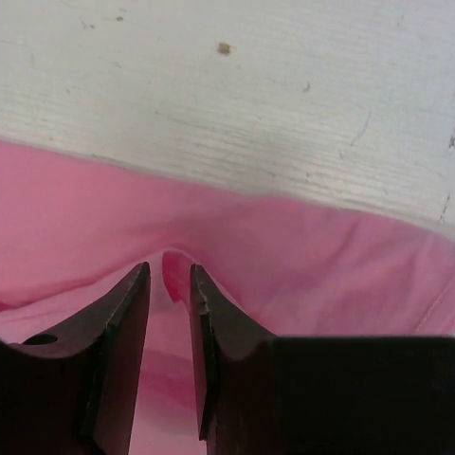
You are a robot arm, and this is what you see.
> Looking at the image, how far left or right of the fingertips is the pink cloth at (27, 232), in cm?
left 8.5
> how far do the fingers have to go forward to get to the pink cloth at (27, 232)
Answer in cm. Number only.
5.3
